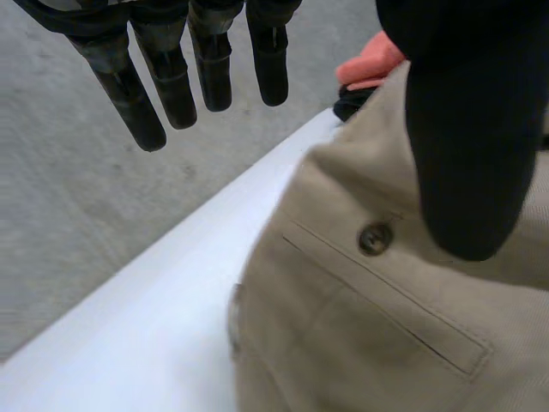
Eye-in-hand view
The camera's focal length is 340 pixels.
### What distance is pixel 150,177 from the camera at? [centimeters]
Roughly 63.5 centimeters

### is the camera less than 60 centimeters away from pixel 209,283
Yes

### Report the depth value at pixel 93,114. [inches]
Roughly 22.6 inches

